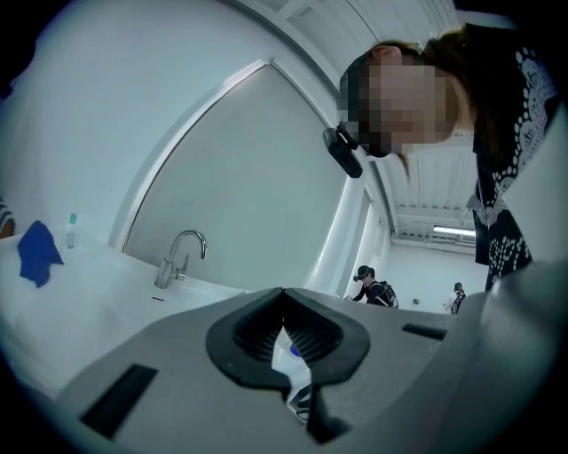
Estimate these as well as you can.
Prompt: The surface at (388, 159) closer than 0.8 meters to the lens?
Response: no

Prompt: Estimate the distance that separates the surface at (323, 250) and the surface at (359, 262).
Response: 1267 millimeters

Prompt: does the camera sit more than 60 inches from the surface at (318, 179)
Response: no

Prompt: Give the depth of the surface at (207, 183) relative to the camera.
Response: 652 millimeters

